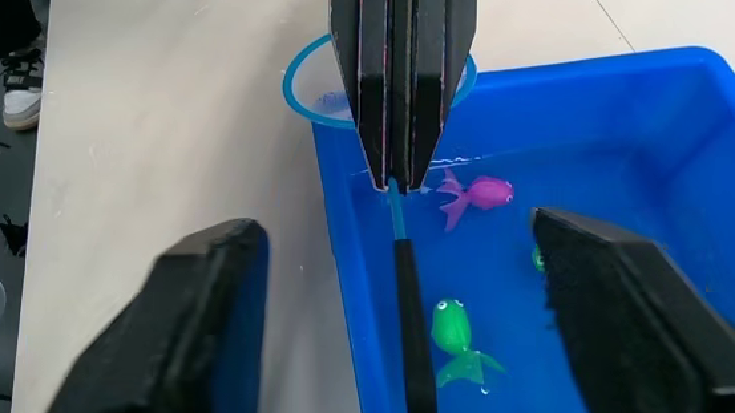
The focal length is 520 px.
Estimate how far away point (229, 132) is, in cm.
30.7
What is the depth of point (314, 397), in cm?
21.8
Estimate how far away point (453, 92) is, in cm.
11.3
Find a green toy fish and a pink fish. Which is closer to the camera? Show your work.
Green toy fish: at (452, 332), depth: about 22.0 cm
Pink fish: at (488, 193), depth: about 25.9 cm
Compare the depths: 22.0 < 25.9
Closer to the camera: green toy fish
